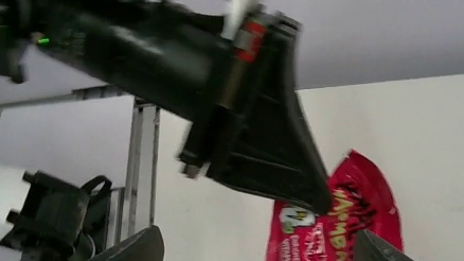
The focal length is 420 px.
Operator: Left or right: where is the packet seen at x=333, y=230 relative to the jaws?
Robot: right
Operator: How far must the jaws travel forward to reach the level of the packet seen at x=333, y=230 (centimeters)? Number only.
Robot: 7.0
